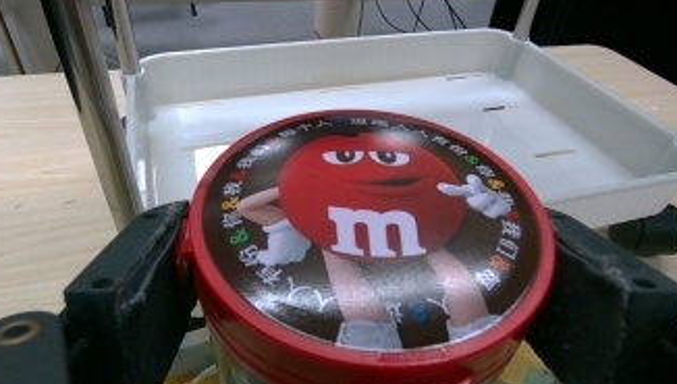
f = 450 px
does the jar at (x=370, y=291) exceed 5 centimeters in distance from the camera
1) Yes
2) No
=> 1
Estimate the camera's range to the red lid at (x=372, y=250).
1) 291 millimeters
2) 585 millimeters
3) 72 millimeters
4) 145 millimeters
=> 3
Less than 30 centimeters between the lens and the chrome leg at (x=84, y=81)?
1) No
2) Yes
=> 2
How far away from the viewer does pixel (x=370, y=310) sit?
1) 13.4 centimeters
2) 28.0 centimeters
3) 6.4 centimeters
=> 3
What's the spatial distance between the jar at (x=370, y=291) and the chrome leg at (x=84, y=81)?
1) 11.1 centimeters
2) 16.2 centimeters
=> 1
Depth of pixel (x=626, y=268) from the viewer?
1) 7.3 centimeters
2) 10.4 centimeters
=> 1
